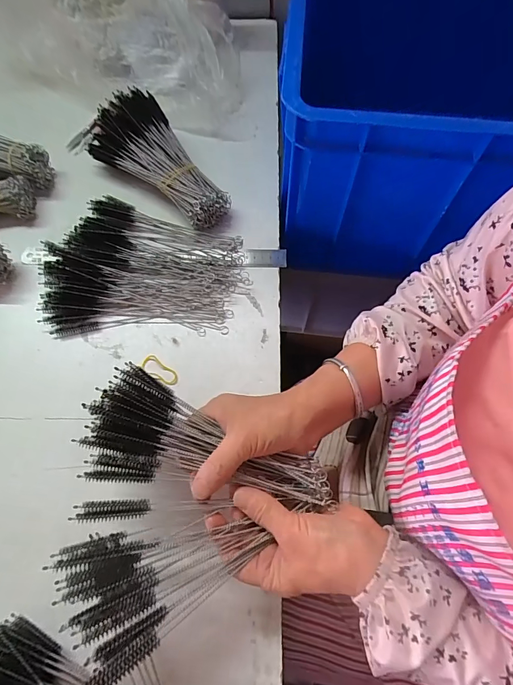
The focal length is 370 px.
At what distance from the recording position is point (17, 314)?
434 mm

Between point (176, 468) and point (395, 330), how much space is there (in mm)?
219

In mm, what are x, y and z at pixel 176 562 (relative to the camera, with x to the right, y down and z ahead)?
(-59, 163, 278)

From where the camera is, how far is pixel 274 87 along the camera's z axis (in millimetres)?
602

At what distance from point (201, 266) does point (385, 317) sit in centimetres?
22.7

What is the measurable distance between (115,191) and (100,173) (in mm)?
50

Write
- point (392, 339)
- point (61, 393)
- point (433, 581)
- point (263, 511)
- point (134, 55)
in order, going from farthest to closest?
point (134, 55) > point (61, 393) > point (392, 339) > point (263, 511) > point (433, 581)

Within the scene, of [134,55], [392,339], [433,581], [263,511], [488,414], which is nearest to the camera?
[488,414]

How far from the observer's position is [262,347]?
42.8cm

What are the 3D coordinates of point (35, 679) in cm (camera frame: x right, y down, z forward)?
(-17.0, 25.9, 28.9)

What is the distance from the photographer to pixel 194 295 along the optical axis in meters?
0.439

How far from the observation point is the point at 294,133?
1.197 ft

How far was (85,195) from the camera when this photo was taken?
50.8cm

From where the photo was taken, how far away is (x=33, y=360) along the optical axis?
418mm

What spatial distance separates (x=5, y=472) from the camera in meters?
0.372

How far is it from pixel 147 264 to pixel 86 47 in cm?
33.6

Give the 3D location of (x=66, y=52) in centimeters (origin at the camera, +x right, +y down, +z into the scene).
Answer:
(-28.2, -43.0, 55.6)

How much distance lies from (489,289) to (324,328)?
483 mm

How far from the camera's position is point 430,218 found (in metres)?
0.446

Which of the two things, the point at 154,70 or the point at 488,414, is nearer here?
the point at 488,414

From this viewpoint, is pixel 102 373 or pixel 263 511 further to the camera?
pixel 102 373

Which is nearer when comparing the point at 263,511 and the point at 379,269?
the point at 263,511
